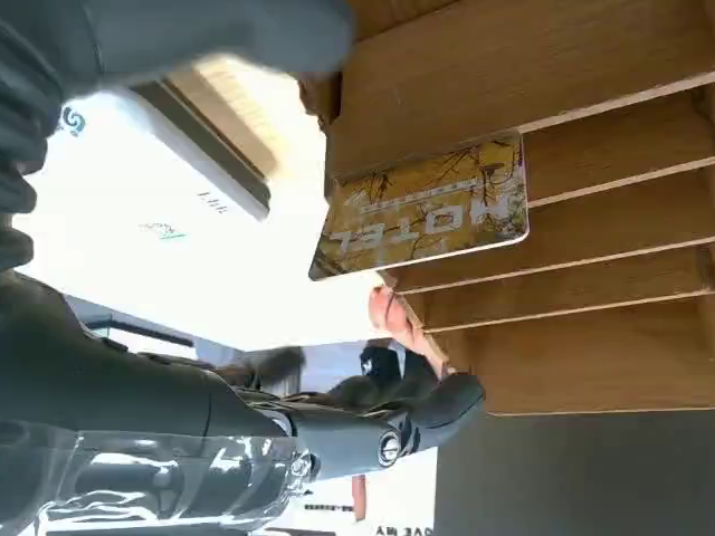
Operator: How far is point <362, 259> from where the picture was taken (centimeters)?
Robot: Looks like 11.7 cm.
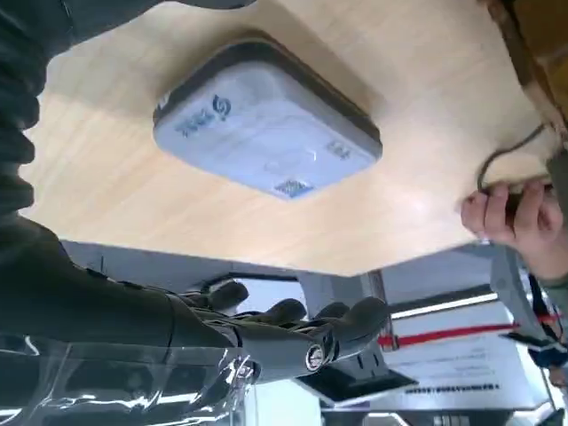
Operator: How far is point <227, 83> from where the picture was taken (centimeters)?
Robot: Looks like 17.4 cm.
